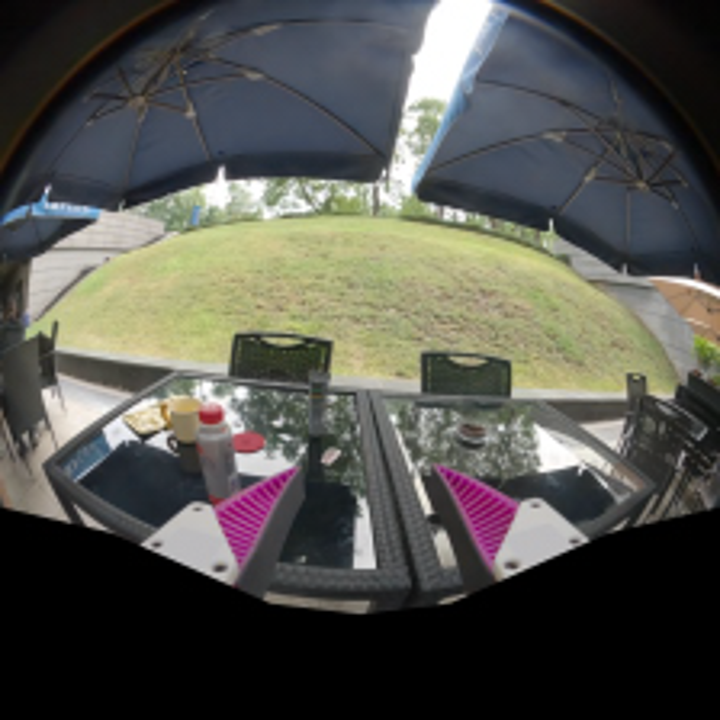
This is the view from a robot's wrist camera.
point (x=287, y=458) depth (from camera) - 556 mm
point (x=406, y=589) z distance from camera - 254 mm
point-to-point distance point (x=287, y=458)–point (x=406, y=589) - 377 mm
